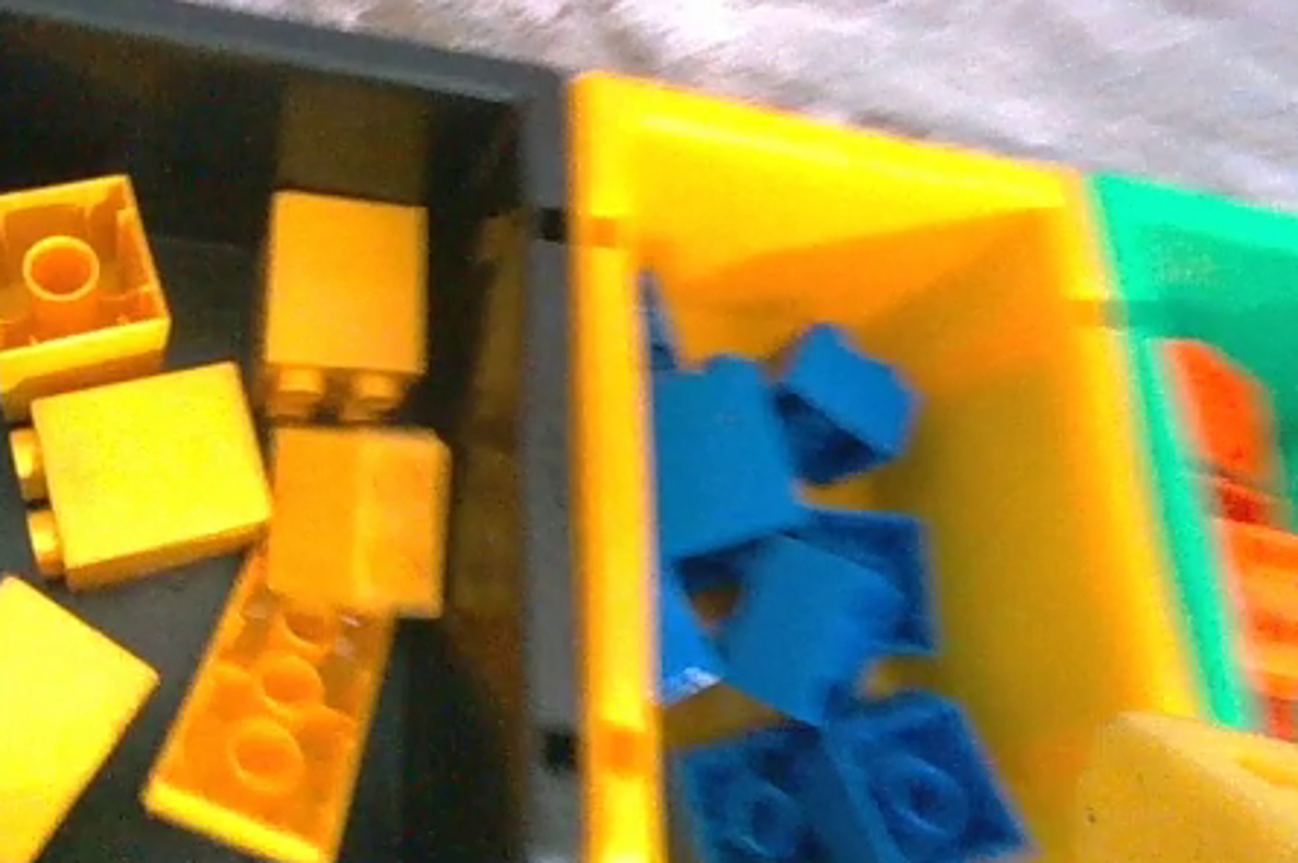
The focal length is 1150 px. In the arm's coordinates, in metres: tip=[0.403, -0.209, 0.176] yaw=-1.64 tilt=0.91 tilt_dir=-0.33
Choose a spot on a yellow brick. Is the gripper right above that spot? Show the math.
Yellow brick: at (30, 695)
Going straight down, the gripper lands at: (287, 819)
Offset right in the picture ≈ -0.044 m
Offset up in the picture ≈ 0.019 m
Picture right, in the arm's axes = (cos(yaw), sin(yaw)) = (cos(-1.64), sin(-1.64)) = (-0.069, -0.998)
Picture up, in the arm's axes = (-sin(yaw), cos(yaw)) = (0.998, -0.069)
Move = offset right · picture right + offset up · picture up = -0.044 · (-0.069, -0.998) + 0.019 · (0.998, -0.069) = (0.022, 0.043) m
Goal = tip + move = (0.403, -0.209) + (0.022, 0.043) = (0.425, -0.166) m
Distance to move = √(0.022² + 0.043²) = 0.048 m
Lined up (within 0.02 m)? 0.048 ≥ 0.02, so no
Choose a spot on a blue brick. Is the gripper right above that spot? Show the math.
Blue brick: at (914, 814)
Going straight down, the gripper lands at: (287, 819)
Offset right in the picture ≈ 0.122 m
Offset up in the picture ≈ 0.002 m
Picture right, in the arm's axes = (cos(yaw), sin(yaw)) = (cos(-1.64), sin(-1.64)) = (-0.069, -0.998)
Picture up, in the arm's axes = (-sin(yaw), cos(yaw)) = (0.998, -0.069)
Move = offset right · picture right + offset up · picture up = 0.122 · (-0.069, -0.998) + 0.002 · (0.998, -0.069) = (-0.006, -0.122) m
Goal = tip + move = (0.403, -0.209) + (-0.006, -0.122) = (0.397, -0.331) m
Distance to move = √((-0.006)² + (-0.122)²) = 0.122 m
Lined up (within 0.02 m)? 0.122 ≥ 0.02, so no
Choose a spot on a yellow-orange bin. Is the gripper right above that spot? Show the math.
Yellow-orange bin: at (777, 223)
Going straight down, the gripper lands at: (287, 819)
Offset right in the picture ≈ 0.097 m
Offset up in the picture ≈ 0.124 m
Picture right, in the arm's axes = (cos(yaw), sin(yaw)) = (cos(-1.64), sin(-1.64)) = (-0.069, -0.998)
Picture up, in the arm's axes = (-sin(yaw), cos(yaw)) = (0.998, -0.069)
Move = offset right · picture right + offset up · picture up = 0.097 · (-0.069, -0.998) + 0.124 · (0.998, -0.069) = (0.117, -0.105) m
Goal = tip + move = (0.403, -0.209) + (0.117, -0.105) = (0.520, -0.314) m
Distance to move = √(0.117² + (-0.105)²) = 0.157 m
Lined up (within 0.02 m)? 0.157 ≥ 0.02, so no
